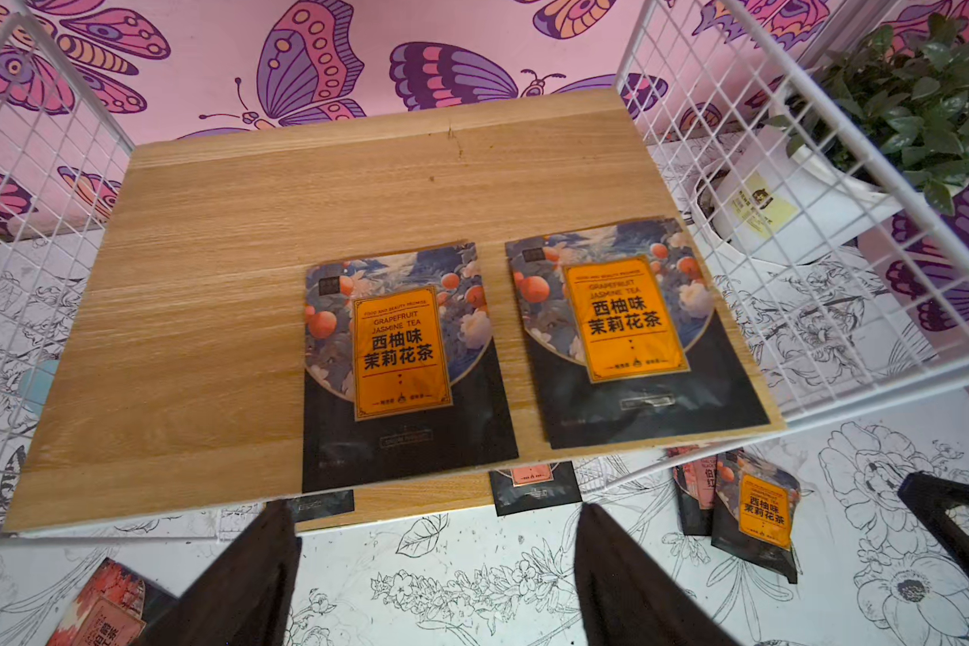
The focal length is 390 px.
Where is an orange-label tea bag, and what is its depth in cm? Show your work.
Location: (403, 383)
Opposite edges: (385, 295), (404, 412)
Size in pixels = sqrt((404 - 385)^2 + (412 - 295)^2) = 119 px
Real size: about 4.9 cm
Depth = focal length * real size / size in pixels = 390 * 4.9 / 119 = 16.1 cm
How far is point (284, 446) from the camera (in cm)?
14.9
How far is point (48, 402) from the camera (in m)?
0.16
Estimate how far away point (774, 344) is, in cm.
43.0
